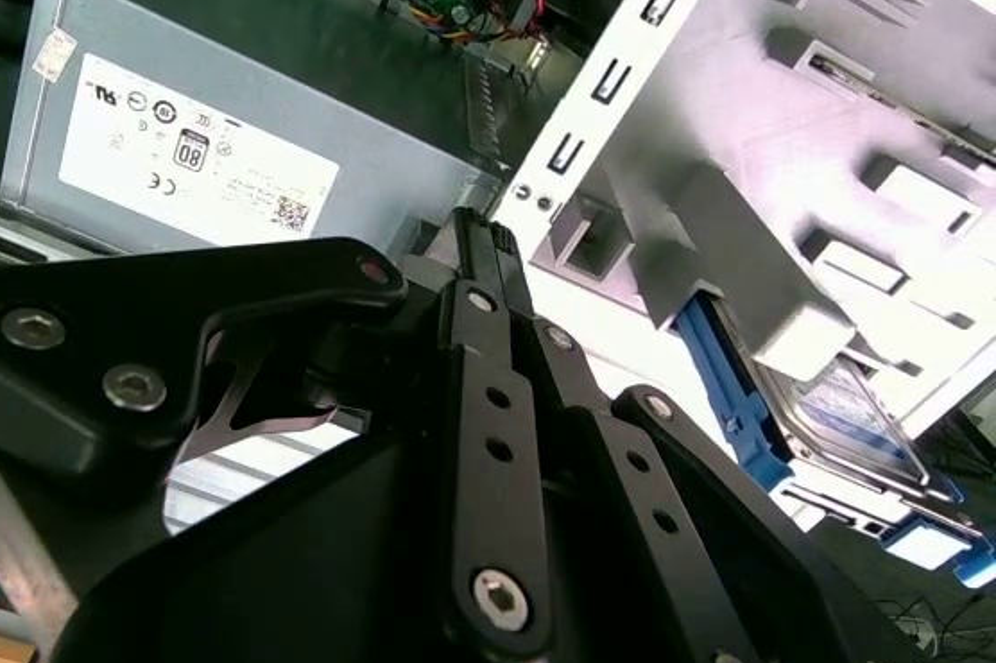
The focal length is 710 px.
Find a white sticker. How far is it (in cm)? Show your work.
Location: (158, 153)
Edges: (72, 116), (313, 221)
Size in the image = sqrt((313 - 72)**2 + (221 - 116)**2) = 263 px
True size ~ 7.6 cm
Distance = focal length * true size / size in the image = 710 * 7.6 / 263 = 20.5 cm
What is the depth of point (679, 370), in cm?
44.3
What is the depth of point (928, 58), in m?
0.331
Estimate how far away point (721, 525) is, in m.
0.100
